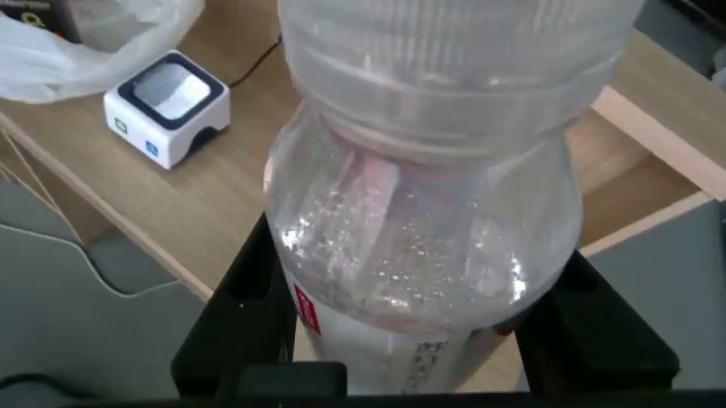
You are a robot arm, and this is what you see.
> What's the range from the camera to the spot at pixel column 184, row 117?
about 42.1 centimeters
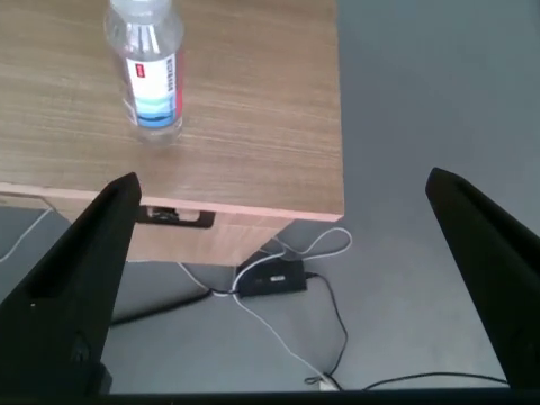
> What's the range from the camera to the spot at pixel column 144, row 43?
about 25.0 centimeters
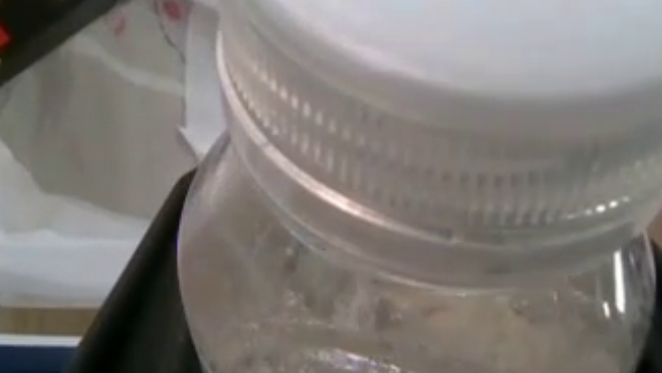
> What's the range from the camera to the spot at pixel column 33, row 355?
about 18.9 centimeters
